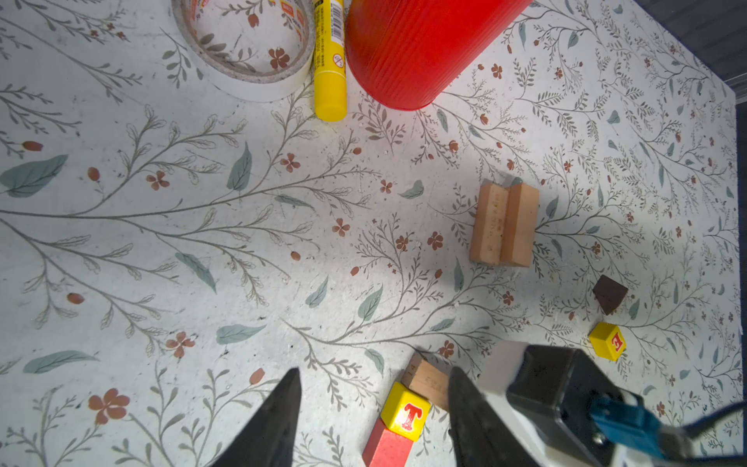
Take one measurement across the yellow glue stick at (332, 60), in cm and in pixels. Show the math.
Physical span: about 2.4 cm
Edge pixels: (314, 61), (344, 60)
Span in pixels = sqrt((344 - 314)^2 + (61 - 60)^2) = 30 px
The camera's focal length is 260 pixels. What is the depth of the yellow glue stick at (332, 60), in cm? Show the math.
Distance from the camera = focal length * physical span / span in pixels = 260 * 2.4 / 30 = 20.8 cm
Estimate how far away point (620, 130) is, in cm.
38.0
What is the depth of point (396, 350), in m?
0.231
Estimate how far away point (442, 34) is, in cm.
17.6
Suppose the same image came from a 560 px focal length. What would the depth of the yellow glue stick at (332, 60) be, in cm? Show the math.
Distance from the camera = focal length * physical span / span in pixels = 560 * 2.4 / 30 = 44.8 cm
